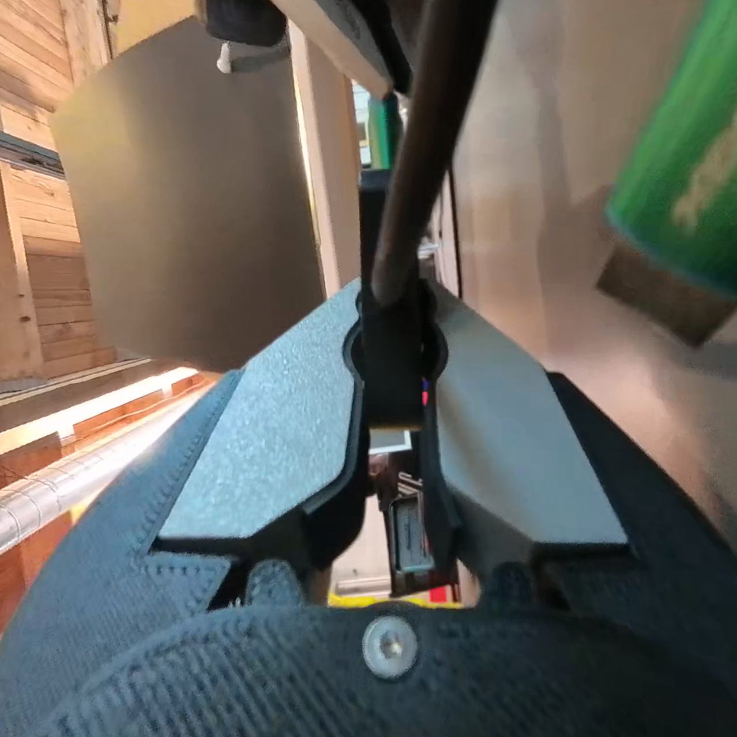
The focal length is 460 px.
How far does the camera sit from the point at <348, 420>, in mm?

85 mm

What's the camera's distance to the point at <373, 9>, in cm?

13.5 cm

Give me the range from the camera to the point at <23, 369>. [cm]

307.4 cm

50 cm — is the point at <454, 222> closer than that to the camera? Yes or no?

yes

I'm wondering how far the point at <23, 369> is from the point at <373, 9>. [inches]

143.2 in

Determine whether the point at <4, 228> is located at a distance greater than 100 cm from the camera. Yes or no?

yes

